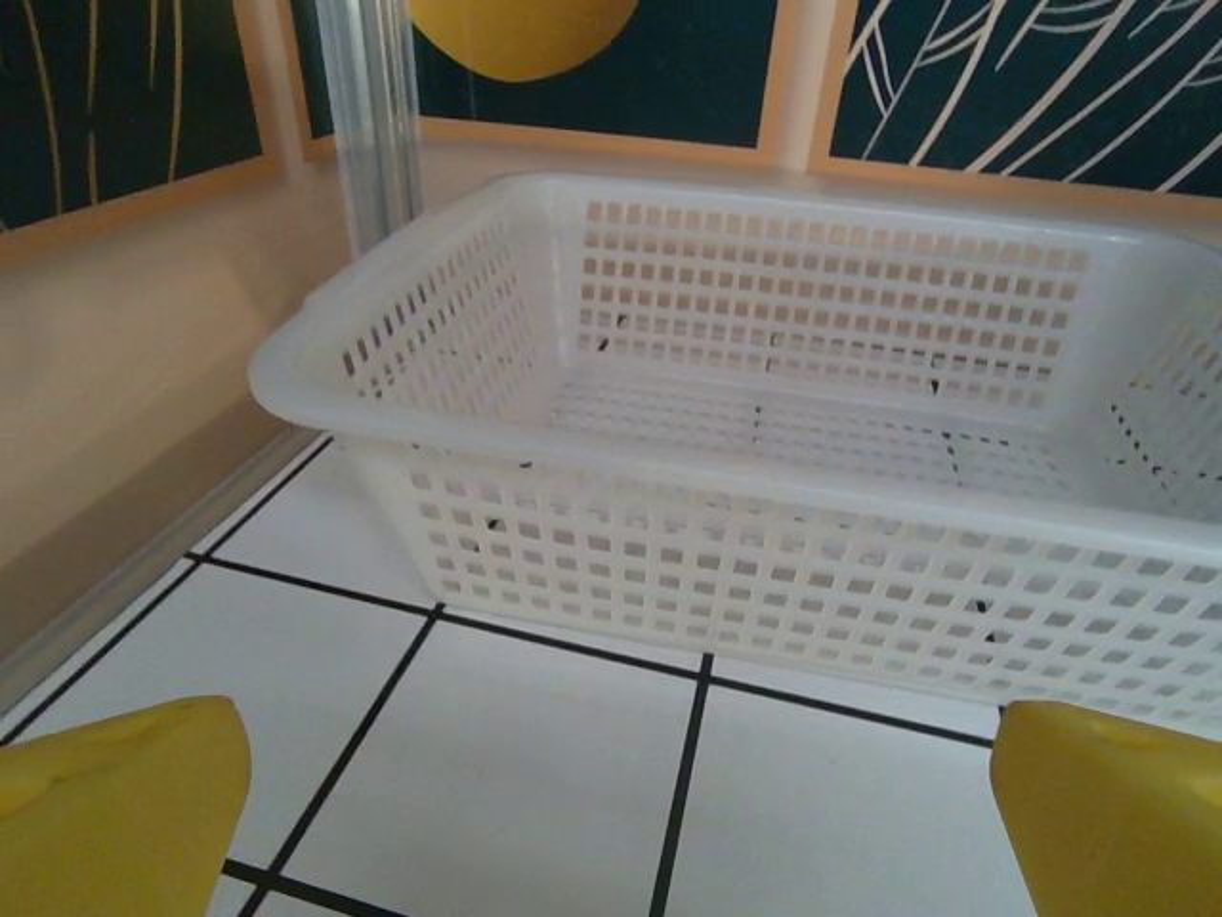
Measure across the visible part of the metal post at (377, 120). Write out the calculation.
Physical span ≈ 5.3 cm
Endpoints: (334, 128), (417, 114)
Span in the image = √((417 - 334)² + (128 - 114)²) = 84 px
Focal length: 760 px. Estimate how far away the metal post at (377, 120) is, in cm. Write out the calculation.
Depth = focal length × physical span / span in the image = 760 × 5.3 / 84 = 48.0 cm
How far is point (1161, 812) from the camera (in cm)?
6.8
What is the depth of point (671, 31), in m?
0.423
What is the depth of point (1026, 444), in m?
0.378
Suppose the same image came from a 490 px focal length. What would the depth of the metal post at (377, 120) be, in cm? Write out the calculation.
Depth = focal length × physical span / span in the image = 490 × 5.3 / 84 = 30.9 cm
